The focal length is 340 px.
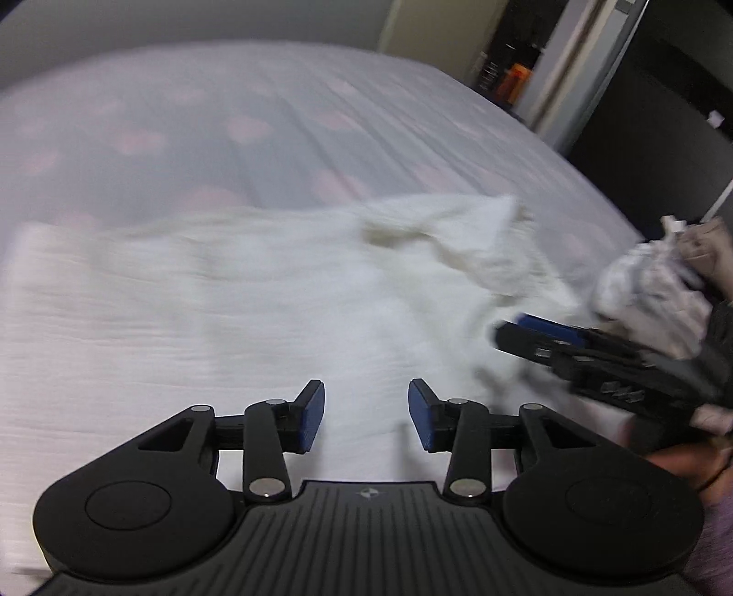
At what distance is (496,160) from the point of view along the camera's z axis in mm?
506

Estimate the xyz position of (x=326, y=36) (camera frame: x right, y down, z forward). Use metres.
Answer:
(-0.212, -1.289, 1.288)

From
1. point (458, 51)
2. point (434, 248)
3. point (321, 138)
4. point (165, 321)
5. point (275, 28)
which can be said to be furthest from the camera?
point (458, 51)

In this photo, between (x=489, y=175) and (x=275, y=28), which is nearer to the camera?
(x=489, y=175)

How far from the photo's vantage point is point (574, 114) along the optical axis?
1.330 metres

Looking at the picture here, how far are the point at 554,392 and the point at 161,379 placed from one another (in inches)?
11.06

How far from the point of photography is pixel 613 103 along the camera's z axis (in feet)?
3.709

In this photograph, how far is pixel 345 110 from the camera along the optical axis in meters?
0.467

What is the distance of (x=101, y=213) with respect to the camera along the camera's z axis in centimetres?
22.9

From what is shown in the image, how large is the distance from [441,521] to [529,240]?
1.250 feet

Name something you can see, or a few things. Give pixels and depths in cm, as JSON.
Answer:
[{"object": "white crinkled garment", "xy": [228, 298], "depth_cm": 21.7}]

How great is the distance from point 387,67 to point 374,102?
34.2 centimetres

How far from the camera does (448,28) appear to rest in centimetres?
142.4

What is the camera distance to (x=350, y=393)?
0.197 meters

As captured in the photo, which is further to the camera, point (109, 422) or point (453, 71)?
point (453, 71)

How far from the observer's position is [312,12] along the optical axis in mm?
1150

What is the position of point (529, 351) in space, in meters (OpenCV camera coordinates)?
(0.100, 0.035, 0.192)

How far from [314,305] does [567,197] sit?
20.45 inches
